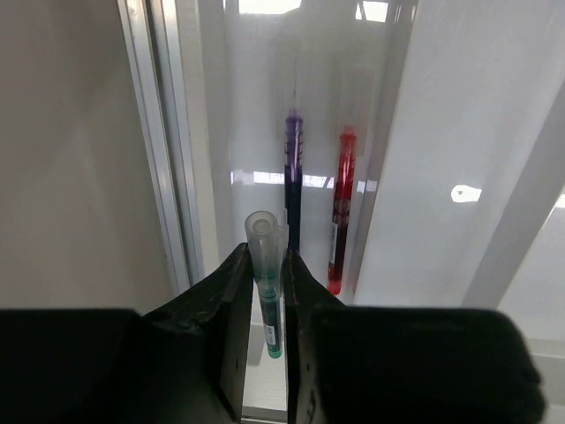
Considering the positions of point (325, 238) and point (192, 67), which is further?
point (325, 238)

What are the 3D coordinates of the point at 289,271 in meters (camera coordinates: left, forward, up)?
(-0.002, 0.110, -0.018)

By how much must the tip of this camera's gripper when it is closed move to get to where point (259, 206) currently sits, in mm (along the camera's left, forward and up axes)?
(8, 58, 22)

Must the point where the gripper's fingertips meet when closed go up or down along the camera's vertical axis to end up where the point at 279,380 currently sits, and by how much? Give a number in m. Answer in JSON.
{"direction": "down", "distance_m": 0.132}

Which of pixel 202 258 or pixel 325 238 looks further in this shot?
pixel 202 258

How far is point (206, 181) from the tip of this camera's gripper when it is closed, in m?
0.066

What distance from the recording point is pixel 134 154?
8.14 inches

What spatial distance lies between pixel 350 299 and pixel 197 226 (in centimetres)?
11.8

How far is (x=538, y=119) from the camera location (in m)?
0.166

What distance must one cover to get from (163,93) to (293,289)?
0.145 meters

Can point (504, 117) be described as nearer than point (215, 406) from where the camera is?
No

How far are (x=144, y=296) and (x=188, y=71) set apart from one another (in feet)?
0.533

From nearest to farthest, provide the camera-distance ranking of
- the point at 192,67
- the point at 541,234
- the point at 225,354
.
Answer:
the point at 225,354 → the point at 192,67 → the point at 541,234

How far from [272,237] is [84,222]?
0.366ft

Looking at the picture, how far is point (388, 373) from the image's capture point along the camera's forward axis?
0.099ft

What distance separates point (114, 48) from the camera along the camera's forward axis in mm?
178

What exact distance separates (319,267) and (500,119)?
0.430 feet

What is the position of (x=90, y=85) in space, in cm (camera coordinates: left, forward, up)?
(9.3, 16.7, 6.3)

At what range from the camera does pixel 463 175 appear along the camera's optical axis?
185 millimetres

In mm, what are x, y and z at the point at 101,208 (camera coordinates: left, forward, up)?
(99, 189, 4)

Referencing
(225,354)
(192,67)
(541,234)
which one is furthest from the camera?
(541,234)

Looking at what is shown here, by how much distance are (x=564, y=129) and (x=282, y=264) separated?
15.6 centimetres

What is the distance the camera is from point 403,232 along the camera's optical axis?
20.9 centimetres

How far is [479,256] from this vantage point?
0.213 metres

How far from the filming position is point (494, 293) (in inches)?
8.96

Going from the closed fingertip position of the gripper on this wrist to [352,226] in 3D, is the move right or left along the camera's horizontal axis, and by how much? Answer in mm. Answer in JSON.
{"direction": "right", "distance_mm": 48}

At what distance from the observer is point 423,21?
0.149 m
